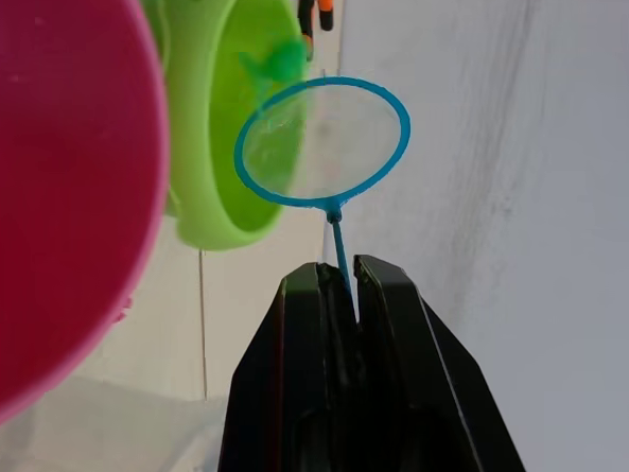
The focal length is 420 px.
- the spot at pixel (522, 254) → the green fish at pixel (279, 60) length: 54.4 centimeters
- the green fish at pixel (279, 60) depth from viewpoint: 23.8 centimeters
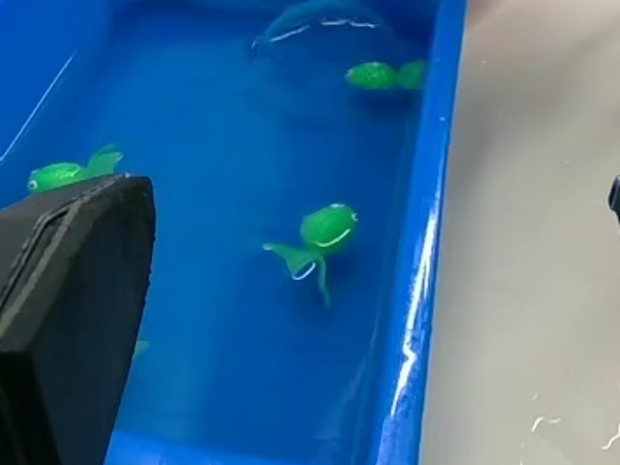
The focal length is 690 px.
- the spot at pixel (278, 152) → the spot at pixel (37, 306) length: 24.3 centimeters
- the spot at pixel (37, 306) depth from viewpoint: 6.2 centimeters
